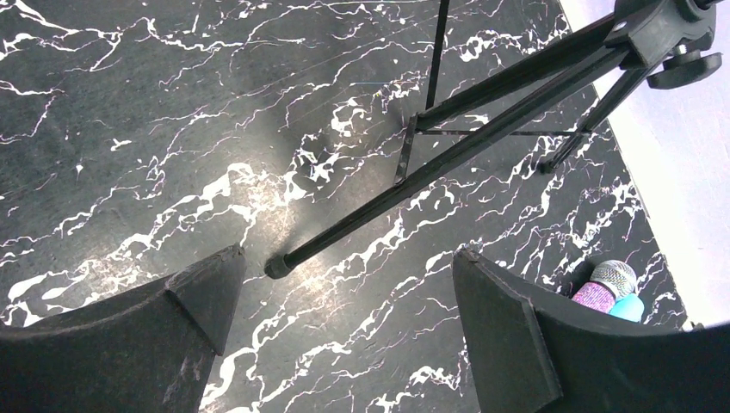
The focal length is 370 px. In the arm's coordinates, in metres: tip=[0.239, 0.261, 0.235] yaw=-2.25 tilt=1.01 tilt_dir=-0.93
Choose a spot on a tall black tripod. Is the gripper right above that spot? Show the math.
Tall black tripod: at (652, 30)
Where the gripper would land: (269, 248)
Gap right in the image ~ 0.136 m
Gap up in the image ~ 0.101 m
Image right, in the arm's axes = (cos(yaw), sin(yaw)) = (cos(-2.25), sin(-2.25)) = (-0.628, -0.778)
Image up, in the arm's axes = (-sin(yaw), cos(yaw)) = (0.778, -0.628)
Move = gap right * image right + gap up * image up = 0.136 * (-0.628, -0.778) + 0.101 * (0.778, -0.628) = (-0.007, -0.169) m
New position = tip + move = (0.239, 0.261) + (-0.007, -0.169) = (0.232, 0.092) m
Distance to move = sqrt((-0.007)**2 + (-0.169)**2) = 0.169 m
Lined up (within 0.02 m)? 0.169 >= 0.02, so no
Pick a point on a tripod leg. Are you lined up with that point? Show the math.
Tripod leg: at (607, 58)
Where the gripper would land: (269, 248)
Gap right in the image ~ 0.131 m
Gap up in the image ~ 0.096 m
Image right, in the arm's axes = (cos(yaw), sin(yaw)) = (cos(-2.25), sin(-2.25)) = (-0.628, -0.778)
Image up, in the arm's axes = (-sin(yaw), cos(yaw)) = (0.778, -0.628)
Move = gap right * image right + gap up * image up = 0.131 * (-0.628, -0.778) + 0.096 * (0.778, -0.628) = (-0.008, -0.162) m
New position = tip + move = (0.239, 0.261) + (-0.008, -0.162) = (0.231, 0.099) m
Distance to move = sqrt((-0.008)**2 + (-0.162)**2) = 0.162 m
Lined up (within 0.02 m)? 0.162 >= 0.02, so no
